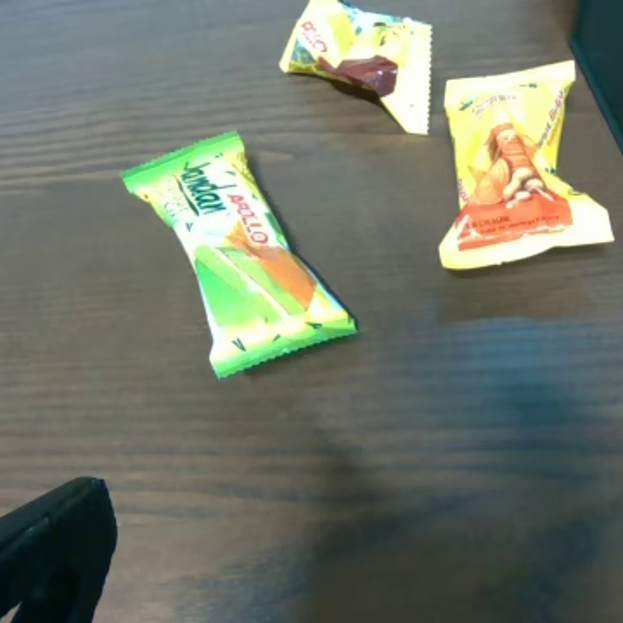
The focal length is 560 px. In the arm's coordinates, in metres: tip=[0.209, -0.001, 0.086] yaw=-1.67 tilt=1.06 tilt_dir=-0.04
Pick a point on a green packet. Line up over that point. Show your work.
Green packet: at (276, 312)
Where the gripper would land: (397, 597)
Gap right in the image ≈ -0.042 m
Gap up in the image ≈ 0.094 m
Image right, in the arm's axes = (cos(yaw), sin(yaw)) = (cos(-1.67), sin(-1.67)) = (-0.099, -0.995)
Image up, in the arm's axes = (-sin(yaw), cos(yaw)) = (0.995, -0.099)
Move = gap right × image right + gap up × image up = -0.042 × (-0.099, -0.995) + 0.094 × (0.995, -0.099) = (0.098, 0.032) m
Target = tip + move = (0.209, -0.001) + (0.098, 0.032) = (0.307, 0.031) m
Length of the move = √(0.098² + 0.032²) = 0.103 m
Lined up before the move (within 0.02 m)? 0.103 ≥ 0.02, so no
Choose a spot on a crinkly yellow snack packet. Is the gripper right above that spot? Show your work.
Crinkly yellow snack packet: at (355, 45)
Where the gripper would land: (397, 597)
Gap right in the image ≈ -0.013 m
Gap up in the image ≈ 0.253 m
Image right, in the arm's axes = (cos(yaw), sin(yaw)) = (cos(-1.67), sin(-1.67)) = (-0.099, -0.995)
Image up, in the arm's axes = (-sin(yaw), cos(yaw)) = (0.995, -0.099)
Move = gap right × image right + gap up × image up = -0.013 × (-0.099, -0.995) + 0.253 × (0.995, -0.099) = (0.253, -0.012) m
Target = tip + move = (0.209, -0.001) + (0.253, -0.012) = (0.462, -0.013) m
Length of the move = √(0.253² + (-0.012)²) = 0.253 m
Lined up (within 0.02 m)? 0.253 ≥ 0.02, so no
